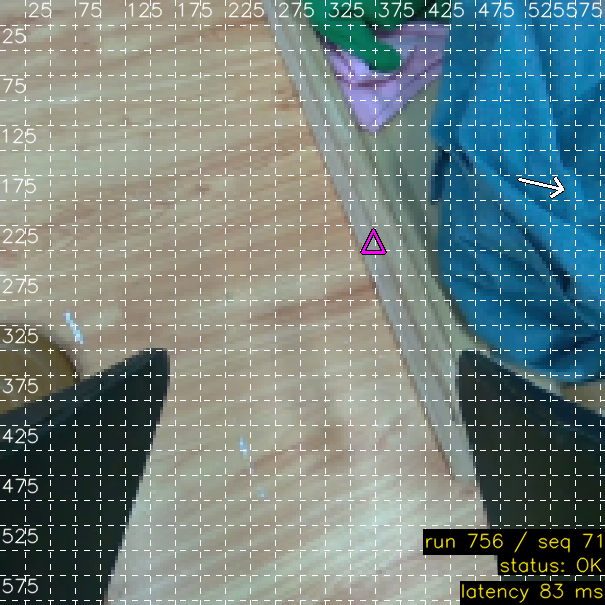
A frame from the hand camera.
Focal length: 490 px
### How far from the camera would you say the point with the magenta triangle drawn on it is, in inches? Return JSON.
{"result_in": 13}

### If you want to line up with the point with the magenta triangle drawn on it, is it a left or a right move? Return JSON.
{"result": "right"}

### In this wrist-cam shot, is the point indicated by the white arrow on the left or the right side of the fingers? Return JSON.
{"result": "right"}

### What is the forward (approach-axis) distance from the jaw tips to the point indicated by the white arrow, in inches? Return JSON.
{"result_in": 5}

